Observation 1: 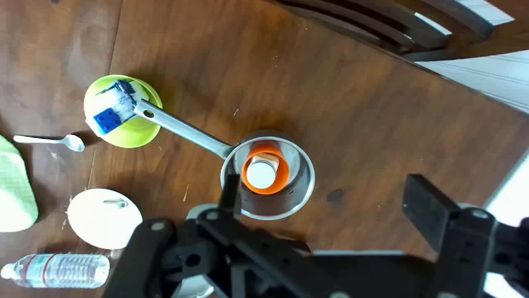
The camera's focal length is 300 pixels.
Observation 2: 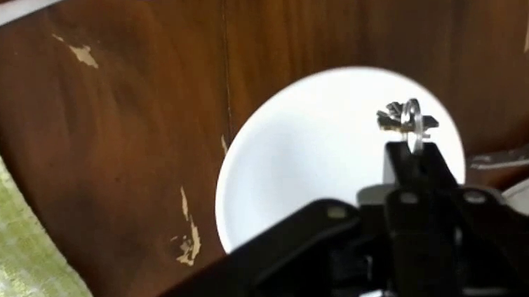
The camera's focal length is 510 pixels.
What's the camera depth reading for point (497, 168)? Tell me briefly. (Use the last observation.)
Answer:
Estimated at 316 millimeters.
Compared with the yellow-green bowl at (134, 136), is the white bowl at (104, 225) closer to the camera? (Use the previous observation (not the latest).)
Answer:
No
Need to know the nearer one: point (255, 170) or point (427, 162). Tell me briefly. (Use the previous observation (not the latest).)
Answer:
Point (255, 170), by the look of it.
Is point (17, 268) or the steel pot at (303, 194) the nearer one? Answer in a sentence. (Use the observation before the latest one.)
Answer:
I'd say the steel pot at (303, 194).
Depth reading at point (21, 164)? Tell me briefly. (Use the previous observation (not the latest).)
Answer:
Roughly 560 millimeters from the viewpoint.
